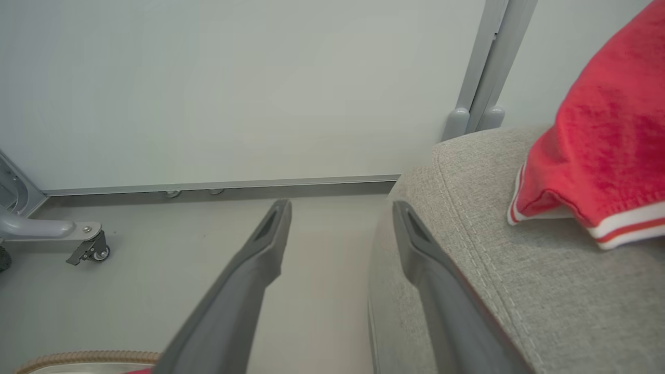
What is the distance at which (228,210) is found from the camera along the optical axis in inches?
24.45

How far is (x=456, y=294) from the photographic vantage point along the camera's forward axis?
2.65 inches

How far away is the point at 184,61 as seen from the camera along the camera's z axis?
408mm

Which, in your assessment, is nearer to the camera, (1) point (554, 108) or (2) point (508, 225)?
(2) point (508, 225)

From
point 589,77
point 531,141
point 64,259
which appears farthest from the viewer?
point 64,259

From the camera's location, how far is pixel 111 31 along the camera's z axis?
0.37m

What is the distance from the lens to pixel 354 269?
1.614ft

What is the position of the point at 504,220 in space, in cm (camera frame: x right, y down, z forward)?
(10.5, 2.1, 15.3)

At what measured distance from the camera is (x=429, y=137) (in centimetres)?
52.1

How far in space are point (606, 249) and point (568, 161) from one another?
1.92 inches

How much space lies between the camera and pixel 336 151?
0.54 metres

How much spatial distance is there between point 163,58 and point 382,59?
35.7 centimetres

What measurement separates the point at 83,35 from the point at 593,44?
821 mm

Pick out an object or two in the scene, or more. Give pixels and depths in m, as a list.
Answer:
- pale wall [234,89]: 0.442 m
- caster [91,250]: 0.493 m

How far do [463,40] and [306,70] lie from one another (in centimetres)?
25.6

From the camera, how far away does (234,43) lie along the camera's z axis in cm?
39.4

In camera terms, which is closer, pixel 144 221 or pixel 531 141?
pixel 531 141

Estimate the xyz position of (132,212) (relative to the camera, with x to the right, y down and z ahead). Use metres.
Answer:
(-0.501, 0.065, 0.628)
